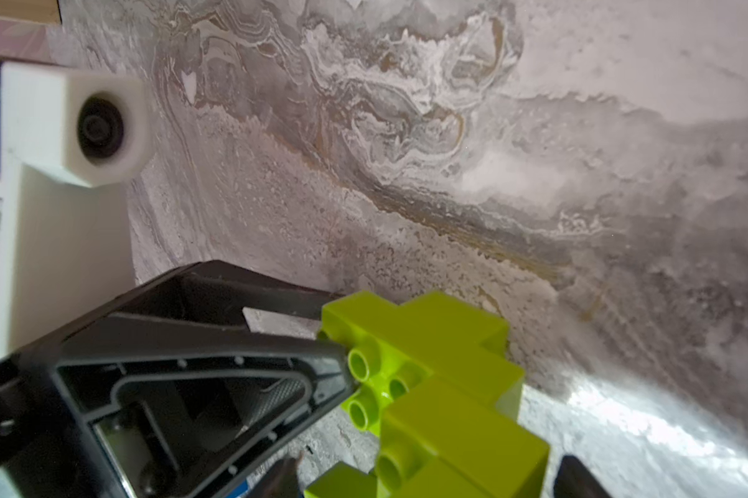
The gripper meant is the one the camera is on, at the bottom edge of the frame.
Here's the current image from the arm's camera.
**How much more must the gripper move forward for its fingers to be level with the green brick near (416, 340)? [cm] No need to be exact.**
About 3 cm.

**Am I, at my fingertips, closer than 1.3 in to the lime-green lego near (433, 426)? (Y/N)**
Y.

